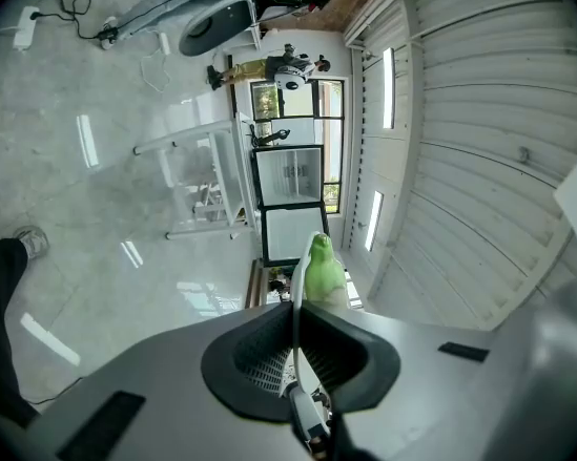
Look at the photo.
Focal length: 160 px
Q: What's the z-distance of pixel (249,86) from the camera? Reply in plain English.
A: Roughly 268 cm from the viewpoint.
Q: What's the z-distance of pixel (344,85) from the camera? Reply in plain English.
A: Roughly 280 cm from the viewpoint.
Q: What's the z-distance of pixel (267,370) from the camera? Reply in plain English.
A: Roughly 8 cm from the viewpoint.
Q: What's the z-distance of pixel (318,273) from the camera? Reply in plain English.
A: Roughly 12 cm from the viewpoint.
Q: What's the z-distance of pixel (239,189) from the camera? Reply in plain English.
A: Roughly 138 cm from the viewpoint.
